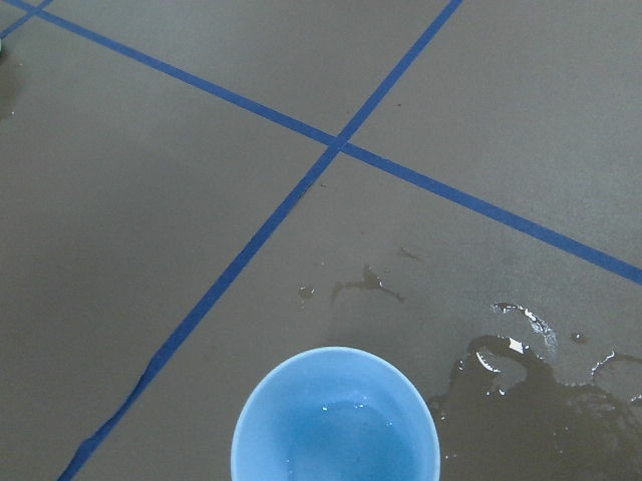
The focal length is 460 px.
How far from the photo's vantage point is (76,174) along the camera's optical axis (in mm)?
364

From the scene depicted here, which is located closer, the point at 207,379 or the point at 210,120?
the point at 207,379

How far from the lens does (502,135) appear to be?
0.335 m

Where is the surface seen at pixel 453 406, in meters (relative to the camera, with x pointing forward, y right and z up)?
(0.250, 0.072, -0.091)

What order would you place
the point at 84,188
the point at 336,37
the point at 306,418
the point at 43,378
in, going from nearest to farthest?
the point at 306,418 < the point at 43,378 < the point at 84,188 < the point at 336,37

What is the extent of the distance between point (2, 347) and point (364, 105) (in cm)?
30.5

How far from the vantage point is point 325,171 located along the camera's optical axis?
338 millimetres

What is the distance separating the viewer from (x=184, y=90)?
0.399 m

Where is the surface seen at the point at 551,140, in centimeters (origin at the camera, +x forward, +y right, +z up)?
(32.8, 16.3, 7.0)

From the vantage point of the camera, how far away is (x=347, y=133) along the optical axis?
0.354 metres

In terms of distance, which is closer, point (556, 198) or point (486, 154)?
point (556, 198)

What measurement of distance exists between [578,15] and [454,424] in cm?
35.3

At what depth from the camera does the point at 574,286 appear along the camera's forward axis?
0.275 metres

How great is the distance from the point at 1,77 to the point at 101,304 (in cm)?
28.6

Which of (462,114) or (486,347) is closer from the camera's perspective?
(486,347)

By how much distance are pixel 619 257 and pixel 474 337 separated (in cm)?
10.4

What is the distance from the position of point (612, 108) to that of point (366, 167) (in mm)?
185

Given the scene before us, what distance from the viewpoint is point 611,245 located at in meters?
0.285

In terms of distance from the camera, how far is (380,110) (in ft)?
1.185

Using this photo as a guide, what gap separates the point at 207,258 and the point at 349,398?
0.452 ft

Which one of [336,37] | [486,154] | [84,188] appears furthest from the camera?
[336,37]

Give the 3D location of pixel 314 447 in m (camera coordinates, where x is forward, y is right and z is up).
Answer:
(0.240, -0.004, -0.109)

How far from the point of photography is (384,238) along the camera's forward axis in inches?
12.00
